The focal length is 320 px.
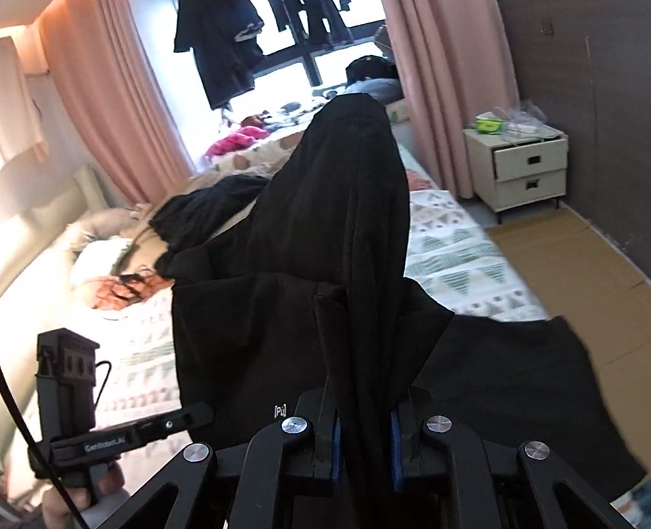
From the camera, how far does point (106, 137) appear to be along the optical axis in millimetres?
1533

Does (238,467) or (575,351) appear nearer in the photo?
(238,467)

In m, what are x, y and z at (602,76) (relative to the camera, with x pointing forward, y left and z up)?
(0.705, -0.997, 0.736)

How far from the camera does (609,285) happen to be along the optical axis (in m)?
0.851

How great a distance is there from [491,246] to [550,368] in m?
0.384

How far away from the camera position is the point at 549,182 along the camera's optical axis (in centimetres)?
120.6

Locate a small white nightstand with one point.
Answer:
(520, 169)

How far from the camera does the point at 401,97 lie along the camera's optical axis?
1516 millimetres

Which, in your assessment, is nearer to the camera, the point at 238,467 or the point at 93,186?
the point at 238,467

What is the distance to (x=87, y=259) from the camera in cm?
130.0

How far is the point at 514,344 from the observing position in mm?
385

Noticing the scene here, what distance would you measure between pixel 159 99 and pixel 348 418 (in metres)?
1.927

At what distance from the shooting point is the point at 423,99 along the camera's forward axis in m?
1.359

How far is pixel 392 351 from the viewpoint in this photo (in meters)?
0.097

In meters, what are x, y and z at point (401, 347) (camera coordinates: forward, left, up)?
(0.097, -0.024, -0.026)

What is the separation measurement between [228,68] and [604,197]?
2142 millimetres

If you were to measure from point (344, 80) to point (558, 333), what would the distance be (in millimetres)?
2383
